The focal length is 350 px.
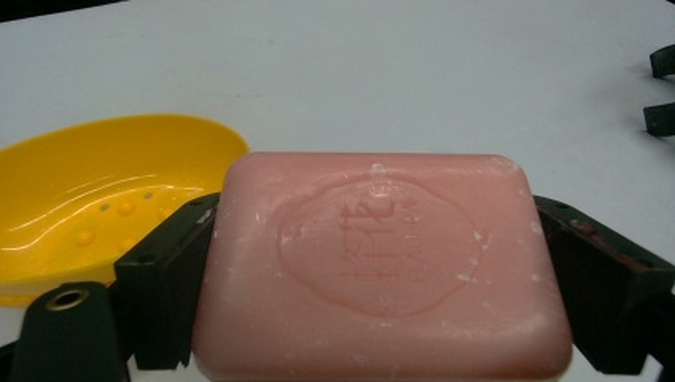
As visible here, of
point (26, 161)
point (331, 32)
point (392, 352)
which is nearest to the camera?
point (392, 352)

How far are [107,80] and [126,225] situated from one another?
15.3 cm

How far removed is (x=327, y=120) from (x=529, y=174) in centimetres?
14.0

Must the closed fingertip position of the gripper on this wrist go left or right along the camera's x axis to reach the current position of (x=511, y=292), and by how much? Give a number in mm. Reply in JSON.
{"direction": "right", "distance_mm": 24}

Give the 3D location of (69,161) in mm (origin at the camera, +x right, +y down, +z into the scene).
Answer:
(-125, -14, 160)

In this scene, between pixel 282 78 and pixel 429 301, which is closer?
pixel 429 301

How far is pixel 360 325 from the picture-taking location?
6.3 cm

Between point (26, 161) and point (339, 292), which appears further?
point (26, 161)

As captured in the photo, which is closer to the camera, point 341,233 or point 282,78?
point 341,233

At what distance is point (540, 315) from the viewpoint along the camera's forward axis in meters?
0.064

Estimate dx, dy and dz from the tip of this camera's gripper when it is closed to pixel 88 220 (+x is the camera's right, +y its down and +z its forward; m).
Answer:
(-0.129, 0.007, 0.051)

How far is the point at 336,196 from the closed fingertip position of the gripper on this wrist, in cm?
4.0

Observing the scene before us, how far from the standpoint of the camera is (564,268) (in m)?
0.075

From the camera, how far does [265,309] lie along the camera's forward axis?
6.5 cm

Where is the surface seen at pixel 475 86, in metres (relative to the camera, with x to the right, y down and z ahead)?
(0.109, -0.083, 0.274)

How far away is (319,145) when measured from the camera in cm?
23.0

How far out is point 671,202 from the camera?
0.217m

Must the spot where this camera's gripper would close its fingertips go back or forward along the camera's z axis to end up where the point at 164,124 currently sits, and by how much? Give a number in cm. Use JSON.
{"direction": "forward", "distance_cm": 5.1}

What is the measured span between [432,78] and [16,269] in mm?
279

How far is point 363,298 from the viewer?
66 millimetres

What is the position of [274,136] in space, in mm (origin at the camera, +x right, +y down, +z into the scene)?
(-43, -37, 234)

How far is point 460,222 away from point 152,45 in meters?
0.306

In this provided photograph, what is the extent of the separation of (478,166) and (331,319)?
48mm

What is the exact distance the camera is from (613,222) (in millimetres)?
207

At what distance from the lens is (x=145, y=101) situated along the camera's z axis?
0.247 meters

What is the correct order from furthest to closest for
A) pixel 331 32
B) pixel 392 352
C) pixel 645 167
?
1. pixel 331 32
2. pixel 645 167
3. pixel 392 352
